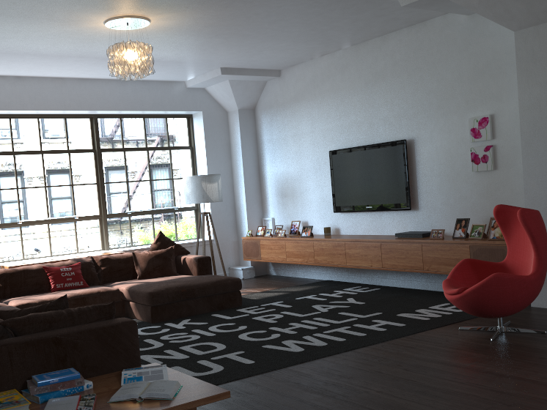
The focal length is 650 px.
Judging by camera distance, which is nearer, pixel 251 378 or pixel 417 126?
pixel 251 378

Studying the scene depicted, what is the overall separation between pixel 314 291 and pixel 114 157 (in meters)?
3.54

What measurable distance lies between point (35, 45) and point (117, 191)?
9.72 feet

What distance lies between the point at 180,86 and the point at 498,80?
4695 millimetres

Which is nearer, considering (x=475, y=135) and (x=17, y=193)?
(x=475, y=135)

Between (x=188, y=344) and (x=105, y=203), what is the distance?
13.6 ft

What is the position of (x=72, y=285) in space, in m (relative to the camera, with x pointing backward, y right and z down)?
(-7.30, -2.29, 0.92)

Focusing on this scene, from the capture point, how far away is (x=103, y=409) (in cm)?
310

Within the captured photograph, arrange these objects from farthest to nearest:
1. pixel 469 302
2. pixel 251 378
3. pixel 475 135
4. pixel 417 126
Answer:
pixel 417 126 → pixel 475 135 → pixel 469 302 → pixel 251 378

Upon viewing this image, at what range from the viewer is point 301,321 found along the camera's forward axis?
20.3 feet

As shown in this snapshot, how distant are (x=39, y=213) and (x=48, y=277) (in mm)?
1627

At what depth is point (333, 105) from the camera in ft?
28.0

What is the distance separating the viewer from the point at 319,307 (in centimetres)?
688

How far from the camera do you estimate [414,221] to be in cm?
759

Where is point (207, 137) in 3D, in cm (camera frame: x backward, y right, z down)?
(-982, -99, -102)

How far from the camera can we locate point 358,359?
4.72 metres

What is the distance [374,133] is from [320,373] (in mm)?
4217

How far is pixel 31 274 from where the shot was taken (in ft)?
23.6

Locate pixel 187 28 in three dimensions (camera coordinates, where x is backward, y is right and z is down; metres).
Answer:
(-6.66, -0.88, -1.80)

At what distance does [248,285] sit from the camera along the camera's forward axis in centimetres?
892

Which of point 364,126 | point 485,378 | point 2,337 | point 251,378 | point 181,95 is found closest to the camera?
point 2,337

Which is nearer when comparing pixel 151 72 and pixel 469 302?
pixel 469 302

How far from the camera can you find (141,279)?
25.4ft
